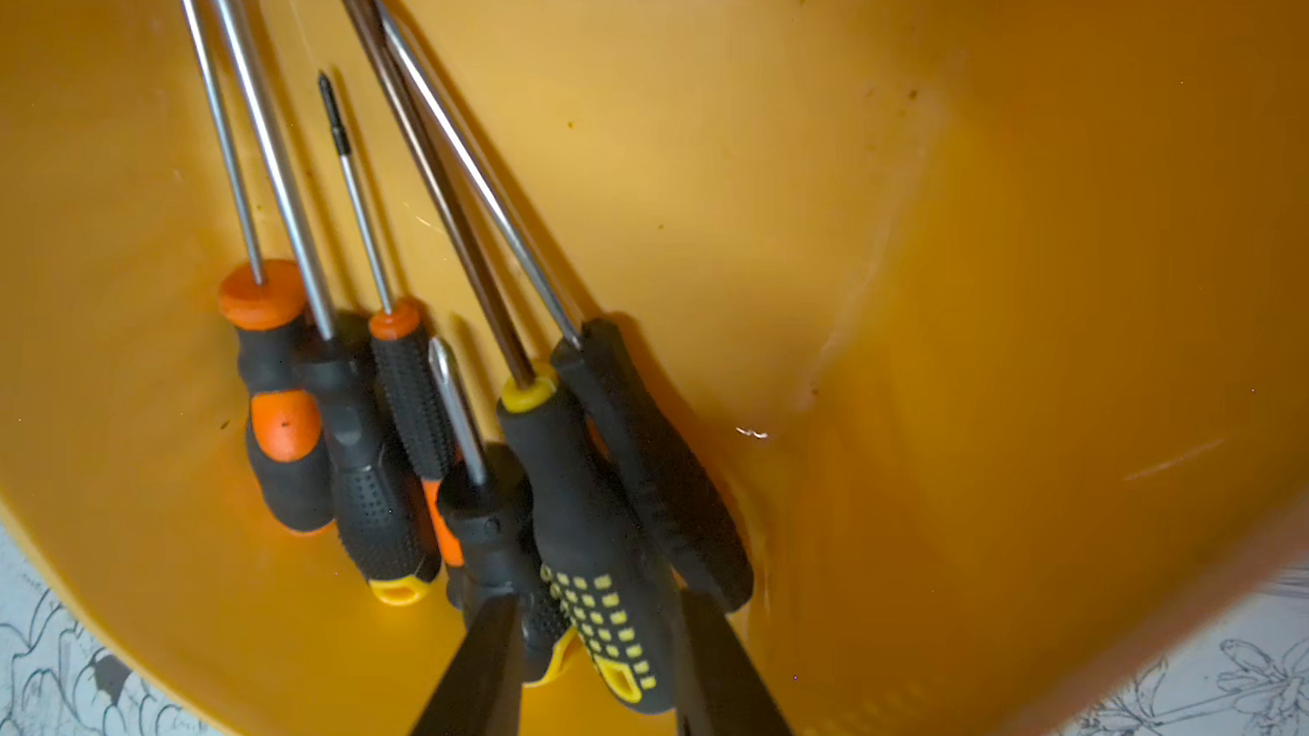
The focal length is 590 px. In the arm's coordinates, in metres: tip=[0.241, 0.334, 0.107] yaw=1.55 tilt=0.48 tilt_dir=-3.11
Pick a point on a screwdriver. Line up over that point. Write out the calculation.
Screwdriver: pixel (486, 504)
Where the gripper would land: (605, 537)
Error right in the image: about -0.029 m
Error up in the image: about 0.004 m
Image right, in the arm's axes = (cos(yaw), sin(yaw)) = (cos(1.55), sin(1.55)) = (0.021, 1.000)
Image up, in the arm's axes = (-sin(yaw), cos(yaw)) = (-1.000, 0.021)
Move = error right * image right + error up * image up = -0.029 * (0.021, 1.000) + 0.004 * (-1.000, 0.021) = (-0.005, -0.029) m
New position = tip + move = (0.241, 0.334) + (-0.005, -0.029) = (0.236, 0.305) m
Length of the move = sqrt((-0.005)^2 + (-0.029)^2) = 0.029 m
Lined up before the move (within 0.02 m)? 0.029 >= 0.02, so no
